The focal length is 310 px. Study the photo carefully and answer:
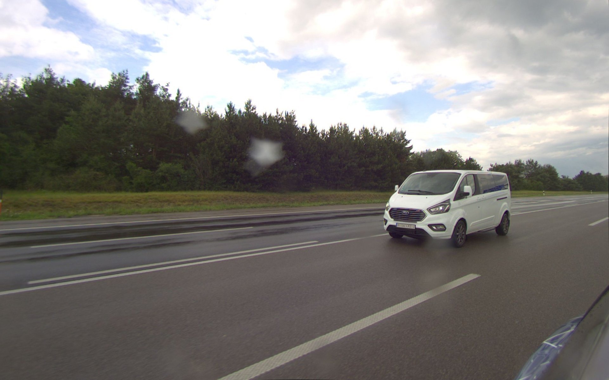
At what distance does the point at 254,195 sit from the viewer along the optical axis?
1013 inches

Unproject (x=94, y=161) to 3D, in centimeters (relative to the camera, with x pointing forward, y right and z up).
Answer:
(2446, -1600, 190)

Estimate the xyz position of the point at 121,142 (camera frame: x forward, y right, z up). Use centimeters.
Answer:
(2696, -1528, 358)

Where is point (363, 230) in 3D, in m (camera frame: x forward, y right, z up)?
(10.48, 2.10, -1.41)

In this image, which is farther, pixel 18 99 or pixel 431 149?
pixel 431 149

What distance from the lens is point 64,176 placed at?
22.0 meters

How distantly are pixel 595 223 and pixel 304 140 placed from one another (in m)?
26.1

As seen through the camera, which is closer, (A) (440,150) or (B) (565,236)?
(B) (565,236)

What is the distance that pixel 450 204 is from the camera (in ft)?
25.8

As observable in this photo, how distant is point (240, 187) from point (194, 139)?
693 cm

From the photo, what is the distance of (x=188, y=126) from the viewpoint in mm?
29904

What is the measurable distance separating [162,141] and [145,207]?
32.4 ft

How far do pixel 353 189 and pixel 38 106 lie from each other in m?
35.2

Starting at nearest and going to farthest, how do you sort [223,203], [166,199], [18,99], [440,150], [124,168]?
[166,199]
[223,203]
[124,168]
[18,99]
[440,150]

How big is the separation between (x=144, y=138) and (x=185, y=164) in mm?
3950

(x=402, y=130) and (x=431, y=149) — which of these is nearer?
(x=402, y=130)

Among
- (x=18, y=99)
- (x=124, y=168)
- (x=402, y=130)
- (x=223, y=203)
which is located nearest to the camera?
(x=223, y=203)

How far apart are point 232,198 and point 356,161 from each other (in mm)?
18995

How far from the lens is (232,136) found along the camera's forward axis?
2742 centimetres

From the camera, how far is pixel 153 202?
66.2 ft

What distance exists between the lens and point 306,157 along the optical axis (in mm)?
33124

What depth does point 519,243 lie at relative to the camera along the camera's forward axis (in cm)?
828

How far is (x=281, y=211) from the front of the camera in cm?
1723
